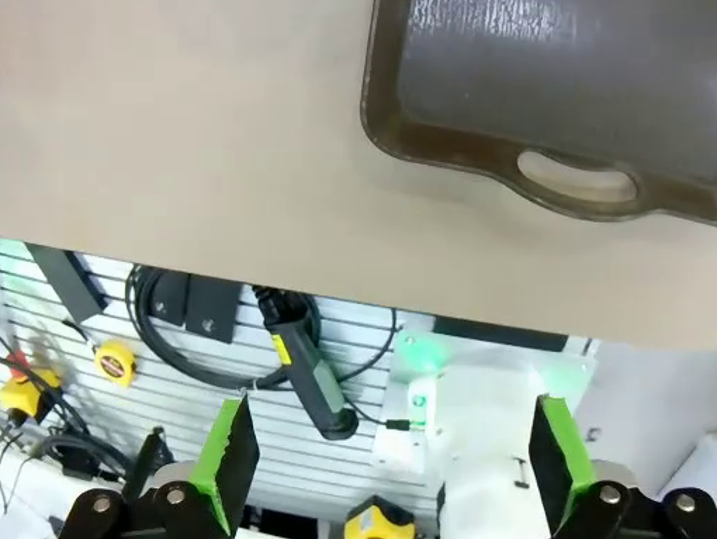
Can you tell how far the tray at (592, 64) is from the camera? 275 mm
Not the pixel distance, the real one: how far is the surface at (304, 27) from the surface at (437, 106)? 98 mm
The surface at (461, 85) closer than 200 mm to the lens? no
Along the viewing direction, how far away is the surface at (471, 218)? 340 mm
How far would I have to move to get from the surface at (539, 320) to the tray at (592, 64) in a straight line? 192 mm
